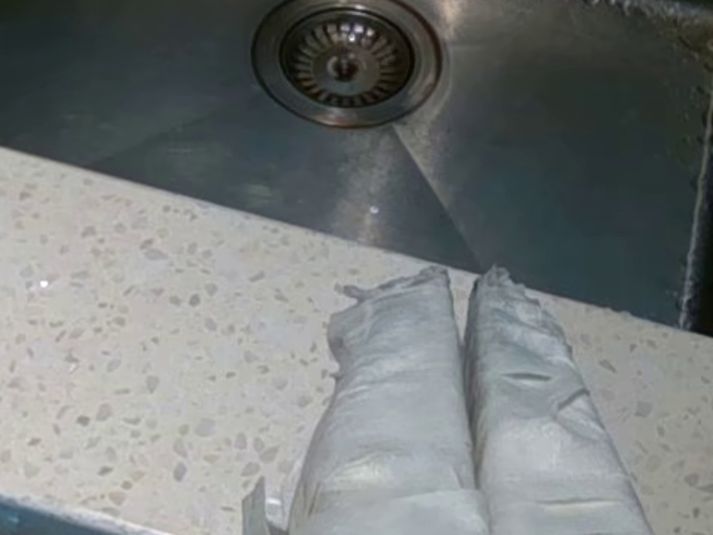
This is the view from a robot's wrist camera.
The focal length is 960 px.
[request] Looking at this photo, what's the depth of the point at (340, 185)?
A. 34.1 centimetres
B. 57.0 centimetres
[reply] B. 57.0 centimetres
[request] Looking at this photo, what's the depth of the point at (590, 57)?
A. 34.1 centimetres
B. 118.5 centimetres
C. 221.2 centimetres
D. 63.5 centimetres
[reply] D. 63.5 centimetres
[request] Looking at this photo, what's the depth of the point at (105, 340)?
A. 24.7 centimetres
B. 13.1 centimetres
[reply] A. 24.7 centimetres
